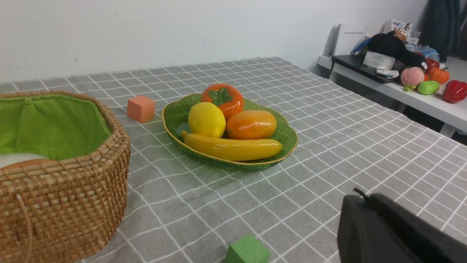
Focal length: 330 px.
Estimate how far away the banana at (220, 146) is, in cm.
58.3
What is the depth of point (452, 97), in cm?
119.8
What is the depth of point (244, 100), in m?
0.695
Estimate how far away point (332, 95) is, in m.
1.001
